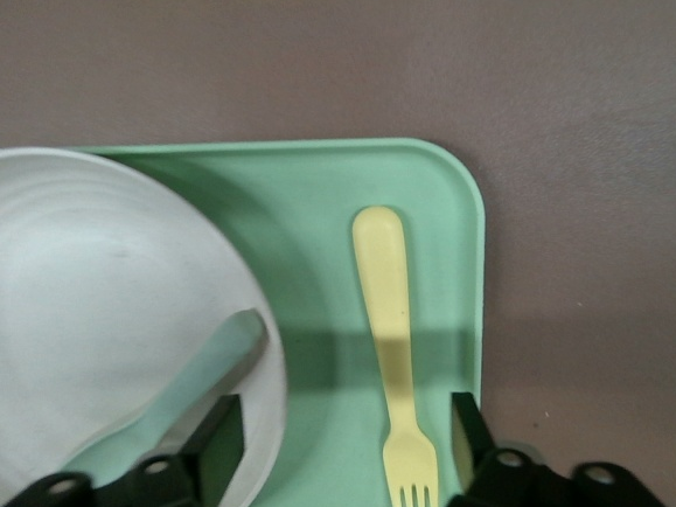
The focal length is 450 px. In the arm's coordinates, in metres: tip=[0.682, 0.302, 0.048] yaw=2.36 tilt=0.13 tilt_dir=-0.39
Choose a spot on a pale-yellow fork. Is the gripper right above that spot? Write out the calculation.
Pale-yellow fork: at (396, 348)
Spot straight below the gripper: (365, 353)
Offset right in the picture ≈ 0.015 m
Offset up in the picture ≈ 0.005 m
Picture right, in the arm's axes = (cos(yaw), sin(yaw)) = (cos(2.36), sin(2.36)) = (-0.710, 0.704)
Picture up, in the arm's axes = (-sin(yaw), cos(yaw)) = (-0.704, -0.710)
Move = offset right × picture right + offset up × picture up = 0.015 × (-0.710, 0.704) + 0.005 × (-0.704, -0.710) = (-0.014, 0.007) m
New position = tip + move = (0.682, 0.302) + (-0.014, 0.007) = (0.668, 0.309) m
Distance to move = √((-0.014)² + 0.007²) = 0.016 m
Lined up (within 0.02 m)? 0.016 < 0.02, so yes
